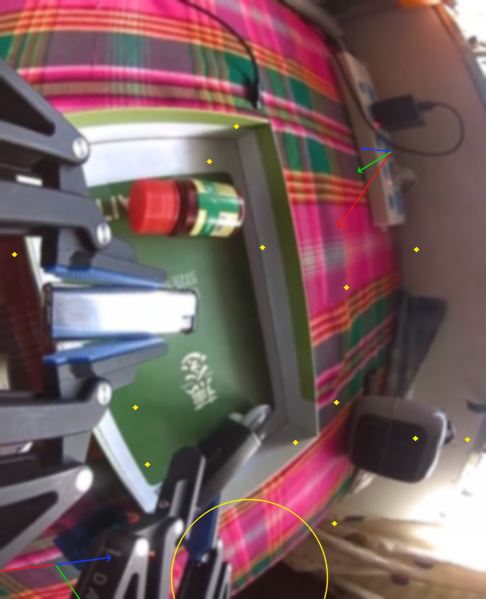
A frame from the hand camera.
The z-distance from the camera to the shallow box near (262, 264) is 19.5 cm.
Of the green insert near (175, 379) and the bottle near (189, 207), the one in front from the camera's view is the bottle.
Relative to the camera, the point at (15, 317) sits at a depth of 10.4 cm.
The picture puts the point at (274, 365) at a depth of 21.4 cm.
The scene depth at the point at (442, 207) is 33.6 cm.
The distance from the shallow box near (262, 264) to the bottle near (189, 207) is 7.9 cm.
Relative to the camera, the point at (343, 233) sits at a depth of 27.9 cm.
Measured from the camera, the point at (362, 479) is 39.0 cm away.
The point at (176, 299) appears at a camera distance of 12.7 cm.
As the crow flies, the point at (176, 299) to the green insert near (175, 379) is 6.2 cm.
